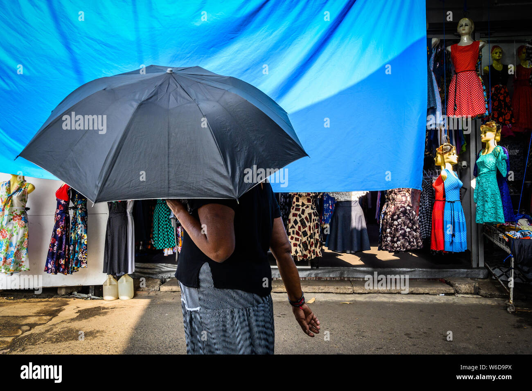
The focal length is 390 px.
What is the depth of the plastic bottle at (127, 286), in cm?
581.6
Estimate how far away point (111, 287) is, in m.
5.77
